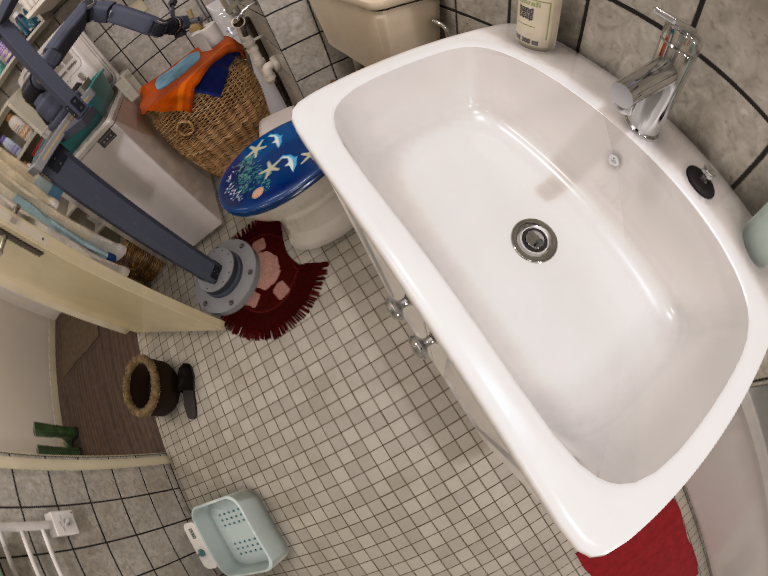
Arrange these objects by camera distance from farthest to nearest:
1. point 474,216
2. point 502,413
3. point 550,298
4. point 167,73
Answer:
point 167,73 > point 474,216 > point 550,298 > point 502,413

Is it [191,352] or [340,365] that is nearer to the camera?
[340,365]

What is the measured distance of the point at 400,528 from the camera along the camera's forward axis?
83.8 cm

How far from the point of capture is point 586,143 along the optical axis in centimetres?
31.8

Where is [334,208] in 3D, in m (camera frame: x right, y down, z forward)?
(-0.186, -0.298, 1.122)

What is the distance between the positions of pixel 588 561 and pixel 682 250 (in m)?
1.184

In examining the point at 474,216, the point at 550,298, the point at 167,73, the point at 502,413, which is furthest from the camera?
the point at 167,73

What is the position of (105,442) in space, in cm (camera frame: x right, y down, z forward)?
(-166.1, 92.1, 113.6)

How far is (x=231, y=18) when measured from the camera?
64.6cm

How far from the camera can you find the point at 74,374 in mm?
1352

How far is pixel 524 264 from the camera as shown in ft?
1.195

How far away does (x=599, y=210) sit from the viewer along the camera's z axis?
350mm

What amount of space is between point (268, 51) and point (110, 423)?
2159 mm

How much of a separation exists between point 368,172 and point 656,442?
18.35 inches

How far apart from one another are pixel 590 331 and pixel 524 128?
1.035 feet

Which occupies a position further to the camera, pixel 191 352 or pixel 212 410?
pixel 191 352

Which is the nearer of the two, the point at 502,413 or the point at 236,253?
the point at 502,413

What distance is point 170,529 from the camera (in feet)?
2.561

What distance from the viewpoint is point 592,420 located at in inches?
10.62

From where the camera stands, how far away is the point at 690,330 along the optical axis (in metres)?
0.247

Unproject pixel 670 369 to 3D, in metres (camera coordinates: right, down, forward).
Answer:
(0.339, 0.096, 0.244)

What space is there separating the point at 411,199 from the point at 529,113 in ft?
0.757

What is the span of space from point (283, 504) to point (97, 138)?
5.022 feet
